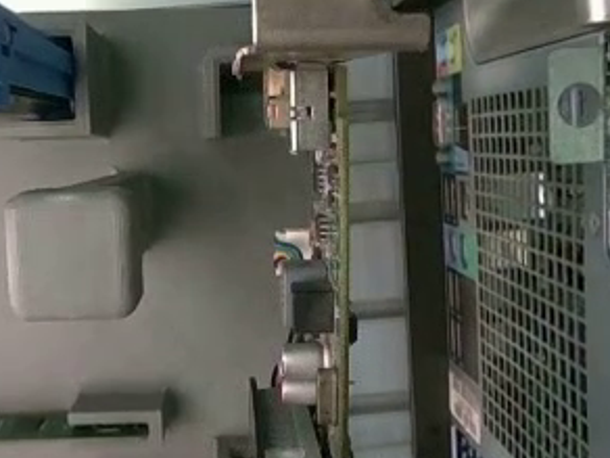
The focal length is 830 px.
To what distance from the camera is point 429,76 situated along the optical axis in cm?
31.0

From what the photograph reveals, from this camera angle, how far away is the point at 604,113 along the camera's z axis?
17.9cm

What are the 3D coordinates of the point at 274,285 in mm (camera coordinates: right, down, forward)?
(-12, 23, 327)

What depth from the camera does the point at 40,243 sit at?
0.588 feet

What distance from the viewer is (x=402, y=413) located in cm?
34.3

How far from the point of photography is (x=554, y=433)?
8.65 inches

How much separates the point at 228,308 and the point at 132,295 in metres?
0.143

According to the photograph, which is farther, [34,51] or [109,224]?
[34,51]

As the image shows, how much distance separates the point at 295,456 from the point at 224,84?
0.182 meters

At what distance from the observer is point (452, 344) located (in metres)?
0.317

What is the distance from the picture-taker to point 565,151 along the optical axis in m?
0.179

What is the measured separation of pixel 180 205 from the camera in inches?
12.63

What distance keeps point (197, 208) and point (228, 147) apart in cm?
2.7

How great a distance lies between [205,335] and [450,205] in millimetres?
108

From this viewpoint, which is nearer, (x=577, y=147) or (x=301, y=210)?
(x=577, y=147)

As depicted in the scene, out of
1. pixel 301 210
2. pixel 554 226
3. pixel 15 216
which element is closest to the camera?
pixel 15 216

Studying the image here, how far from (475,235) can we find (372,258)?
0.063 metres

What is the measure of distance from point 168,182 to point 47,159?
48mm

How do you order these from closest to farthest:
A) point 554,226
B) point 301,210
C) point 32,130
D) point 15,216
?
point 15,216 → point 554,226 → point 32,130 → point 301,210

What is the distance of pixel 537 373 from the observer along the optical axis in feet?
0.751

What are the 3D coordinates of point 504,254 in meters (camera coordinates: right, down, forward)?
(0.060, 0.008, 0.252)

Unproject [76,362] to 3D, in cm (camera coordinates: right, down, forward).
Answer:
(-9.2, 5.4, 32.3)
